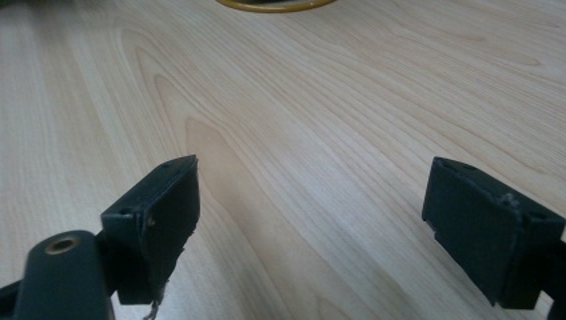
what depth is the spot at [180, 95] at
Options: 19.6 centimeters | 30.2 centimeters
19.6 centimeters
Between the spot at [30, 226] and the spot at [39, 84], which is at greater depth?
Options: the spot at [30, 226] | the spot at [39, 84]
the spot at [39, 84]
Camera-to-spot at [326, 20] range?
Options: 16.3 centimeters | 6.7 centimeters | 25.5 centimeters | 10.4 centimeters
25.5 centimeters
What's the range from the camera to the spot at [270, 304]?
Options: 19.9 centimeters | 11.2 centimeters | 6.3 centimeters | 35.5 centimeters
11.2 centimeters
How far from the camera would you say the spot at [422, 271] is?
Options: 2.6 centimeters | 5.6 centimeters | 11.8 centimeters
11.8 centimeters
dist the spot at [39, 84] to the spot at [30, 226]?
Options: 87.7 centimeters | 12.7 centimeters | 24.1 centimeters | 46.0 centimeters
12.7 centimeters
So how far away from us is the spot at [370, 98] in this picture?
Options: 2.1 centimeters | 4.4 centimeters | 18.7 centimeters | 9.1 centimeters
18.7 centimeters
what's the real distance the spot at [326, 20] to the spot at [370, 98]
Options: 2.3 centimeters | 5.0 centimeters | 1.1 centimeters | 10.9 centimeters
10.9 centimeters
